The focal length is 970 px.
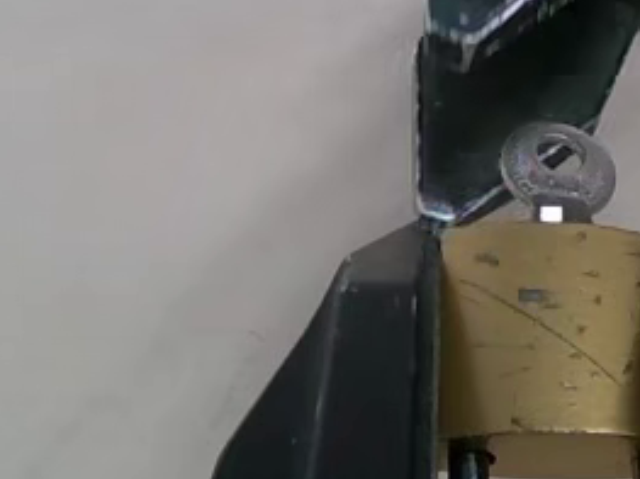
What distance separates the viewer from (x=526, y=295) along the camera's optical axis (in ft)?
0.30

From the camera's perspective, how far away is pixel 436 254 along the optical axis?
96 millimetres

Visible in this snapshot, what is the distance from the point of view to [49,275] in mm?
255

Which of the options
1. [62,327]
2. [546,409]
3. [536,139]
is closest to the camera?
[546,409]

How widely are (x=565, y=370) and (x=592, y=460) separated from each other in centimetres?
1.3

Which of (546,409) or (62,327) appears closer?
(546,409)

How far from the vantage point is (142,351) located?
241 mm

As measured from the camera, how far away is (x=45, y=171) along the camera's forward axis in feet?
0.91

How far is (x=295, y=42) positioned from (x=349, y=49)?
18 millimetres

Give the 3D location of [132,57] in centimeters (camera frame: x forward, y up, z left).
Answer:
(30.8, 5.7, 5.8)

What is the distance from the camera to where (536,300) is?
0.296 feet

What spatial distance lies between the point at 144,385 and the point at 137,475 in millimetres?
23

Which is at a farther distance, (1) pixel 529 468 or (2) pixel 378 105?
(2) pixel 378 105

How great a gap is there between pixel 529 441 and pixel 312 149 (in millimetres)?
202

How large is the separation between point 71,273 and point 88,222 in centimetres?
1.7

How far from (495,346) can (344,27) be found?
24.3 centimetres

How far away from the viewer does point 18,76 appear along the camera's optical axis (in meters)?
0.30

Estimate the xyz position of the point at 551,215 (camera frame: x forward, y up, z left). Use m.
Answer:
(0.102, 0.003, -0.025)

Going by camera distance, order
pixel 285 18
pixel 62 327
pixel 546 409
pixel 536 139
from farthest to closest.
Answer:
pixel 285 18
pixel 62 327
pixel 536 139
pixel 546 409

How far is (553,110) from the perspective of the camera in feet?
0.38

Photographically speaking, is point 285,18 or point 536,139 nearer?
point 536,139

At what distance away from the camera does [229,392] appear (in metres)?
0.23

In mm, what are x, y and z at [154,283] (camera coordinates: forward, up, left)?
(254, -11, 41)
